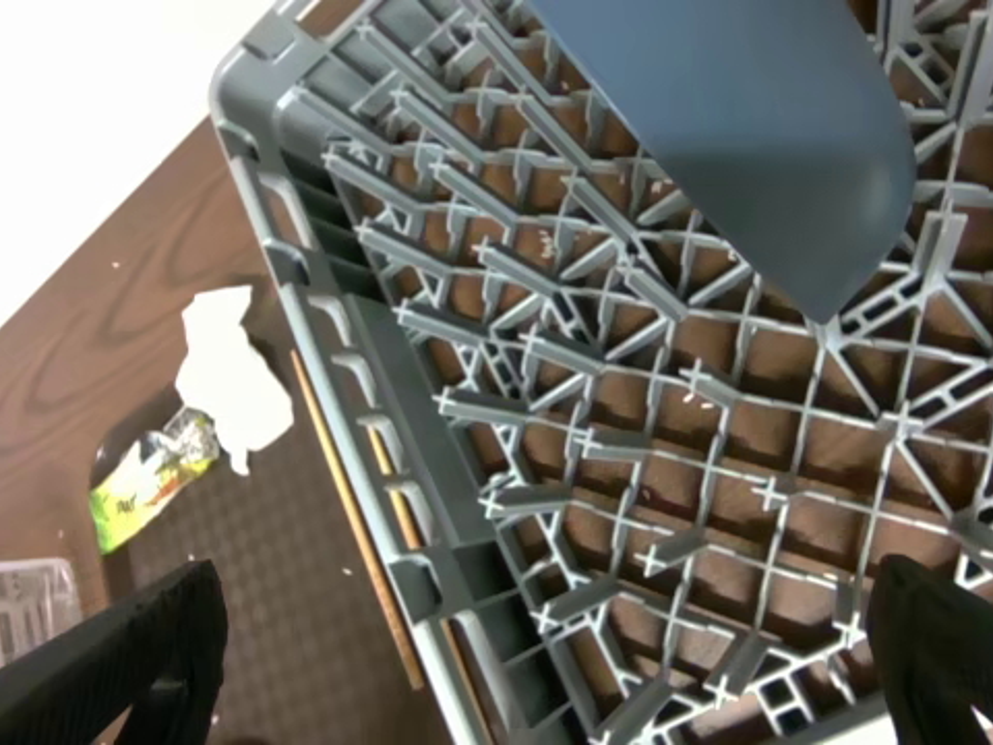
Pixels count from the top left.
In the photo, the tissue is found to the left of the gripper.
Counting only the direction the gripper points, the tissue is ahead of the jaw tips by 35.7 cm.
